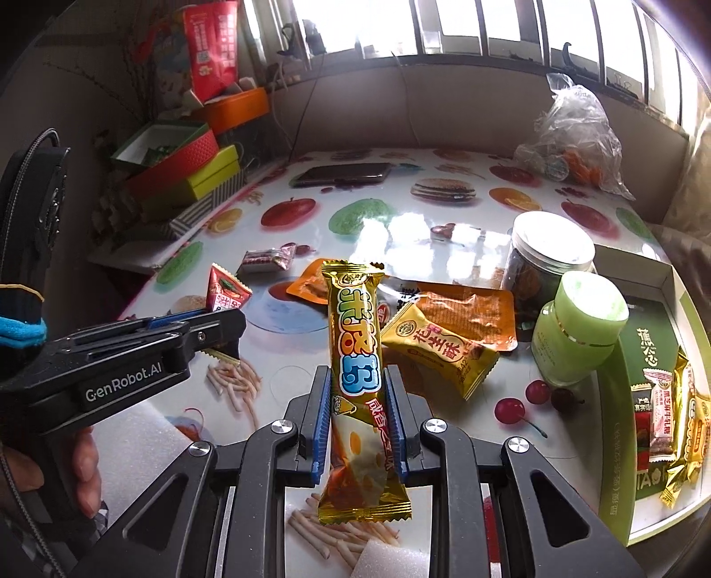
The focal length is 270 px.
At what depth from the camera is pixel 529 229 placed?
0.166 meters

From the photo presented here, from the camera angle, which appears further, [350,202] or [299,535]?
[350,202]

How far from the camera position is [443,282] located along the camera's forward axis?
0.227m

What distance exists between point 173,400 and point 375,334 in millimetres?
190

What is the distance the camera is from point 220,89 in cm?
44.6

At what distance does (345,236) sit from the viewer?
0.980 feet

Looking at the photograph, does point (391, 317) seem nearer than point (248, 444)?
No

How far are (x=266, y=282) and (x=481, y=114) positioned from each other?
1.779 ft

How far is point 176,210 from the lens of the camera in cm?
45.7

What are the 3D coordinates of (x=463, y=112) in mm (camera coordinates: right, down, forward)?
(232, -402, 442)

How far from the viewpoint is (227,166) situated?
0.479 meters

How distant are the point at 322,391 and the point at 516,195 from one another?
1.237ft

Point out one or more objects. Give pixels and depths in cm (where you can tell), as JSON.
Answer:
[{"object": "green bottle", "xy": [578, 329], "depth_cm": 11.1}, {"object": "open green box", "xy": [622, 449]}, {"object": "long gold snack bar", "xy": [356, 347], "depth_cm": 11.5}, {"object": "clear jar", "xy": [547, 258]}]

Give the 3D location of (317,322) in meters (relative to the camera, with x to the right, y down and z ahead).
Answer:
(-0.029, 0.016, 0.219)

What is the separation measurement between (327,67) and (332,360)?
26.60 inches

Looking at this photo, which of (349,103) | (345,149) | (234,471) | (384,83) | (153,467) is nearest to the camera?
(234,471)

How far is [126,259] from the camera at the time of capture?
43.9cm

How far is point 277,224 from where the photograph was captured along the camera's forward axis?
1.155ft
